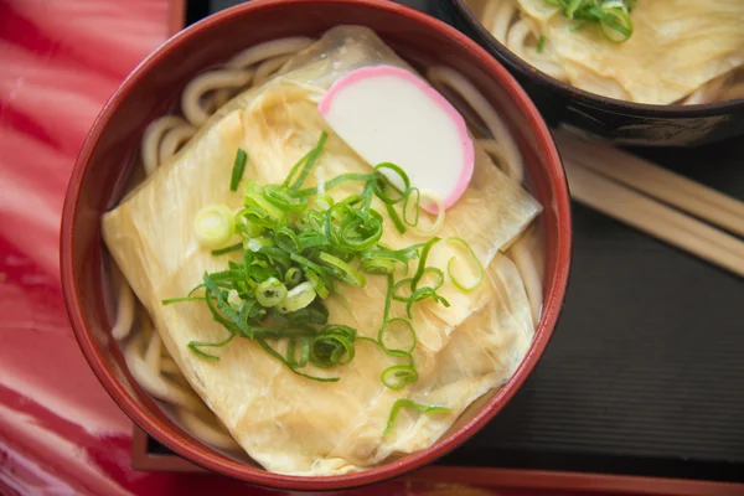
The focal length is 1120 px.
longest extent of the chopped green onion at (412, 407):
17 millimetres
